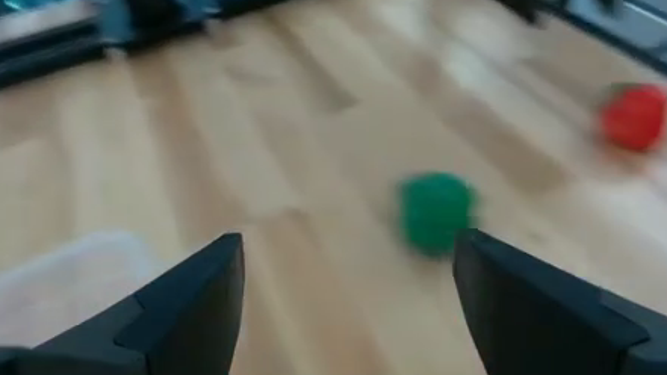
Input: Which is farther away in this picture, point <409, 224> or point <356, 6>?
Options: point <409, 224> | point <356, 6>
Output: point <356, 6>
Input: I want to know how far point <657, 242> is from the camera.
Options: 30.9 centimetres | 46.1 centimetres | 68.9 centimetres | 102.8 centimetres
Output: 30.9 centimetres
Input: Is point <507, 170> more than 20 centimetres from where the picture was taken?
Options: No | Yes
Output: Yes
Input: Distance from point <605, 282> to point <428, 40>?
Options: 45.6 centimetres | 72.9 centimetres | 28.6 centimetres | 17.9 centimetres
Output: 28.6 centimetres
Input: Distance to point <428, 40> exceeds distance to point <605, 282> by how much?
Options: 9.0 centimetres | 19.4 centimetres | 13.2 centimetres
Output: 19.4 centimetres
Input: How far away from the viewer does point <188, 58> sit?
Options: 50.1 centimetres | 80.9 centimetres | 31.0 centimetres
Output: 50.1 centimetres
